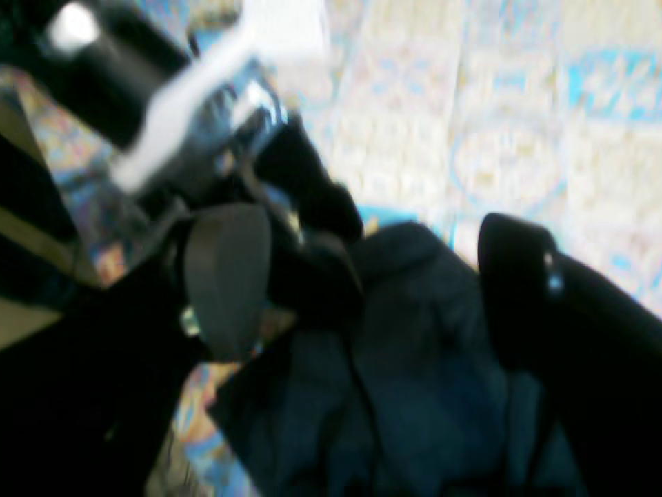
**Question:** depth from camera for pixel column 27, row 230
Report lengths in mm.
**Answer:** about 1054 mm

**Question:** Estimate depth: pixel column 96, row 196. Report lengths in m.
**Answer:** about 0.313 m

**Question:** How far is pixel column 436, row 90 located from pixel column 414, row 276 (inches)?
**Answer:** about 6.8 in

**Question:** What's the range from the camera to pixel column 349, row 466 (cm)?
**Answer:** about 20.7 cm

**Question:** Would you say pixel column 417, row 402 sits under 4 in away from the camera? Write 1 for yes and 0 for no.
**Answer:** 0

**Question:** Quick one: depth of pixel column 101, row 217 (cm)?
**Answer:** about 30.4 cm

